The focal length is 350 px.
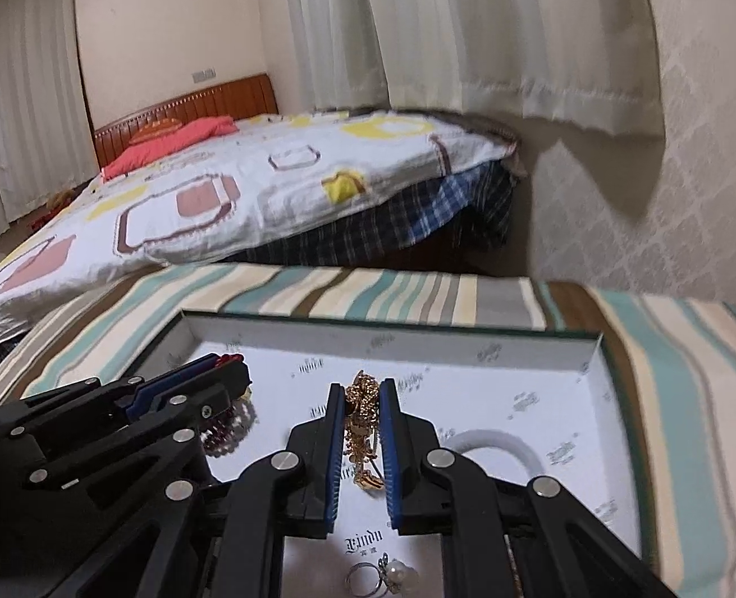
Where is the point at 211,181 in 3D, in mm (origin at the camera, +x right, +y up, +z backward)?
(-331, 252, -649)

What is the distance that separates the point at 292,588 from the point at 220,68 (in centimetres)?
284.7

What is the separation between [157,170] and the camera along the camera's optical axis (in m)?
1.063

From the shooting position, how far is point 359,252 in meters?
0.723

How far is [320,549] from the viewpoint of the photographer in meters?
0.136

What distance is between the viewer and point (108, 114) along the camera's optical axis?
1.668m

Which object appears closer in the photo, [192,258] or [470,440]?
[470,440]

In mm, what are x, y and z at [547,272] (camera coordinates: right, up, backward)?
(487, 74, -843)

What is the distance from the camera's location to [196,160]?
97.3cm

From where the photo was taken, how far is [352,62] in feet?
3.244

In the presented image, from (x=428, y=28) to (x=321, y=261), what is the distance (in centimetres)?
66.8

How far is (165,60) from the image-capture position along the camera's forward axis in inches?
67.81

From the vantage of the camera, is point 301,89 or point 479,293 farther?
point 301,89

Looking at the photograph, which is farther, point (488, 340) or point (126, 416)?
point (488, 340)

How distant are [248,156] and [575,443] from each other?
856 millimetres

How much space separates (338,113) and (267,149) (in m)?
0.608

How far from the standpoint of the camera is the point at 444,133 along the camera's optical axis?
74.8 cm
